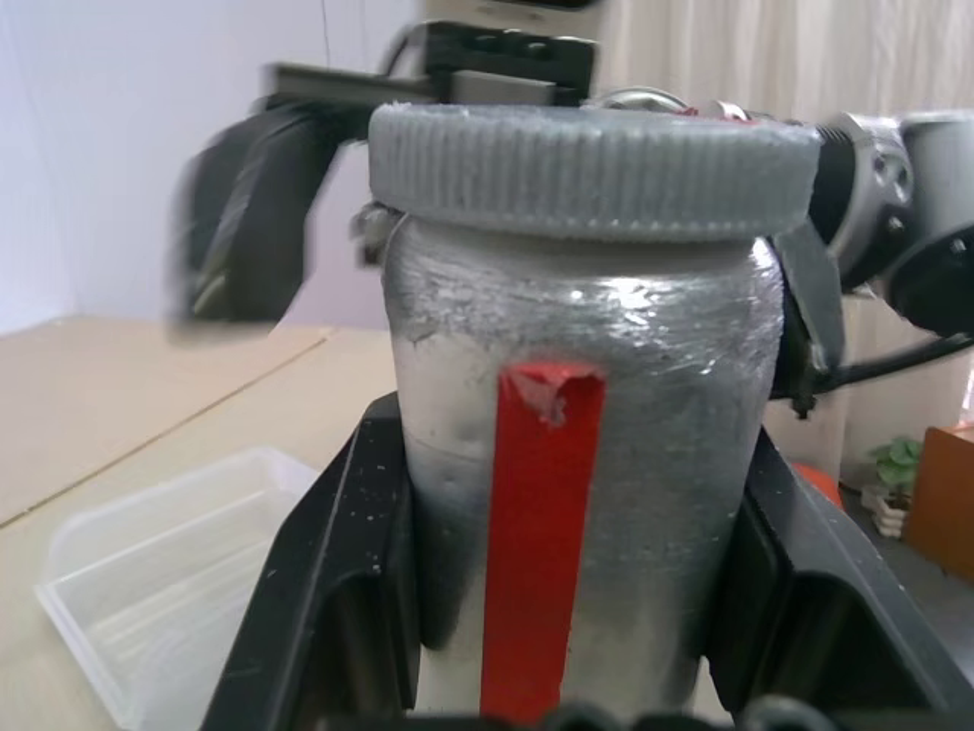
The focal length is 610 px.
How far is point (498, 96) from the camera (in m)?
0.125
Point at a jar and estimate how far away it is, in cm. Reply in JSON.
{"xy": [589, 236], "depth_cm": 5.4}
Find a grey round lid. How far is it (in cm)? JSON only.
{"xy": [484, 171], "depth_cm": 5.4}
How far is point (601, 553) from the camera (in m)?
0.061
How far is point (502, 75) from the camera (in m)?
0.126
